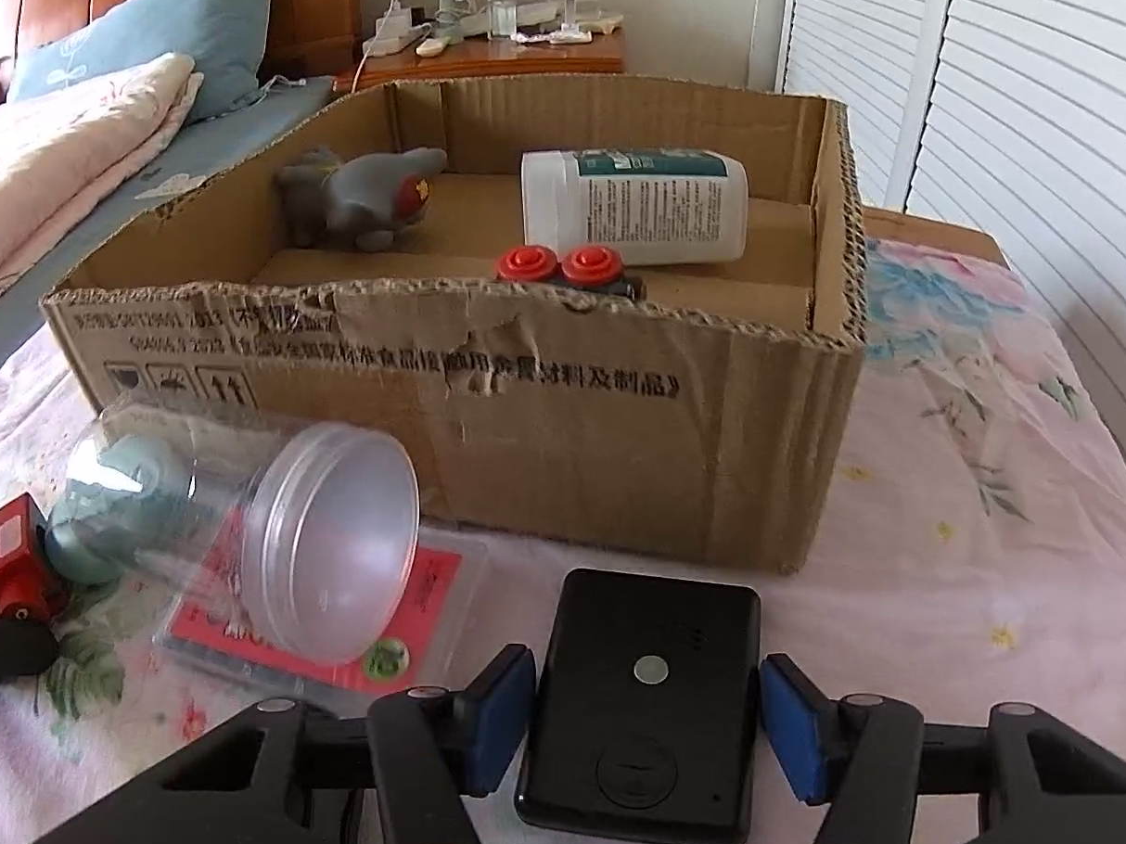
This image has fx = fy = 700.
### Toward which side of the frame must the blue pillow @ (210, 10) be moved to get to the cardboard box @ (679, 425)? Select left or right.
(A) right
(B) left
A

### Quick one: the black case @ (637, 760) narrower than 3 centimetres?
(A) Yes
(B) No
B

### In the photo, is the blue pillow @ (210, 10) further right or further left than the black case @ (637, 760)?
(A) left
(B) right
A

